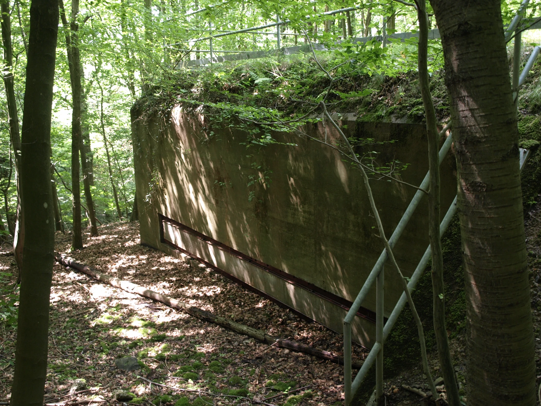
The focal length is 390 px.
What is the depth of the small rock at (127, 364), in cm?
502.7
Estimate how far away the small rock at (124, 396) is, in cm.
392.6
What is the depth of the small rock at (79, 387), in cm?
417.2
